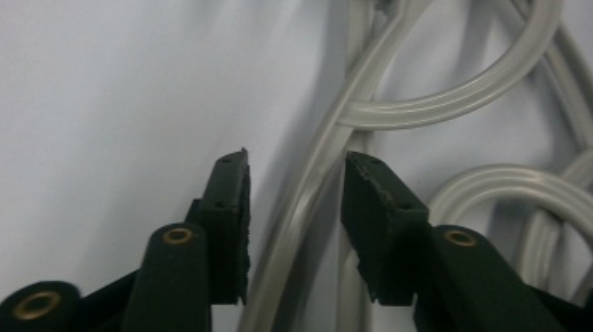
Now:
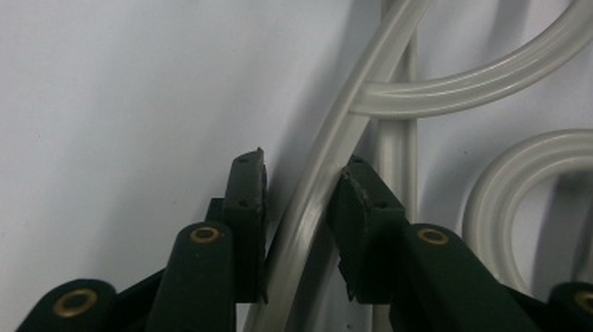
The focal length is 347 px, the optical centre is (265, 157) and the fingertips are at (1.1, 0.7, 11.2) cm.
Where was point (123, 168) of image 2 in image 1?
[121, 177]
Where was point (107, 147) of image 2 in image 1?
[107, 157]
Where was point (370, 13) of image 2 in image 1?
[339, 57]
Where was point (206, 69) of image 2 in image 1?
[205, 93]
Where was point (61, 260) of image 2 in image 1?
[56, 263]
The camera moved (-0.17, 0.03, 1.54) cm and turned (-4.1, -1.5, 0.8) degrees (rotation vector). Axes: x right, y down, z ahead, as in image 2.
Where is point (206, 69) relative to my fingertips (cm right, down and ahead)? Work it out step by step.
In image 1: (205, 93)
Lens distortion: small
Corrected for the turn = (205, 93) rotated by (4.1, 1.5, -0.8) degrees = (212, 68)
Shift in x = 212 - 206 = 6 px, too small to triangulate
Estimated depth ≈ 13.6 cm
Right of the camera = (x - centre x) × depth / focal length = (206 - 265) × 13.6 / 347 = -2.3 cm
Down from the camera = (y - centre y) × depth / focal length = (69 - 157) × 13.6 / 347 = -3.4 cm
Offset = (right, down, depth) - fingertips = (-2.3, -3.4, 13.6) - (1.1, 0.7, 11.2) = (-3.4, -4.1, 2.4) cm
Is that point where the fingertips would close? no
